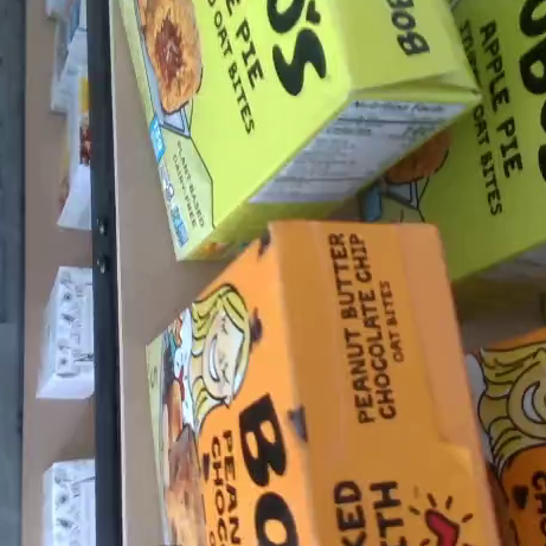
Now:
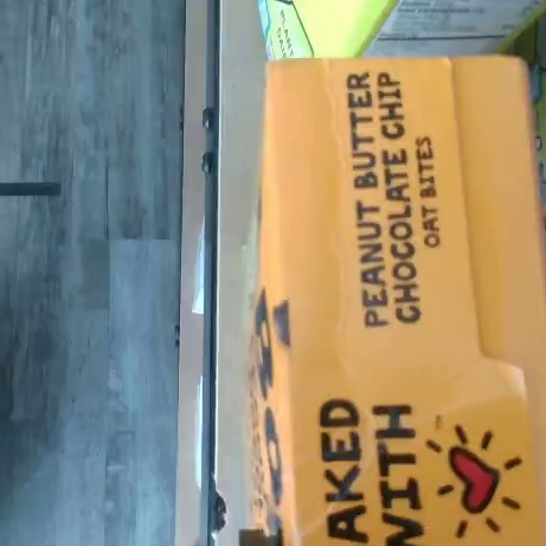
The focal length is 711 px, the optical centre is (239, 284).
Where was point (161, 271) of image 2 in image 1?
[1, 356]
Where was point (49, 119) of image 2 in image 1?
out of view
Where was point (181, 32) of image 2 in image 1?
[19, 119]
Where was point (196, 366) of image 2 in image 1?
[41, 453]
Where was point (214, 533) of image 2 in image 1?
out of view
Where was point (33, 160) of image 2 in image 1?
out of view
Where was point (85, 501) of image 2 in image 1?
out of view
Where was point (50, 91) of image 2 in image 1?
out of view
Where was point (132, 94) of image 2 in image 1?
out of view
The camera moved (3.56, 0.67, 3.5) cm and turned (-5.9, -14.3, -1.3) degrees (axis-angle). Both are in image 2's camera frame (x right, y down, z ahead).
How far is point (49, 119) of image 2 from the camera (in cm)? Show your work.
Same point in image 1: out of view, so can't triangulate
Depth ≈ 103.3 cm
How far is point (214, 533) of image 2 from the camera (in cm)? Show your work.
Same point in image 1: out of view, so can't triangulate
Depth ≈ 25.9 cm
